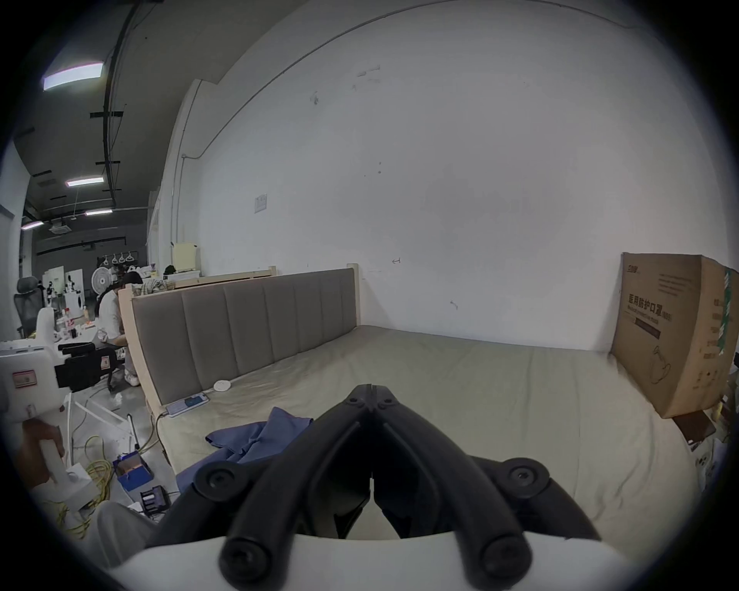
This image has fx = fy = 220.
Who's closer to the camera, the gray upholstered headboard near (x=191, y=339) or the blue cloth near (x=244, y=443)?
the blue cloth
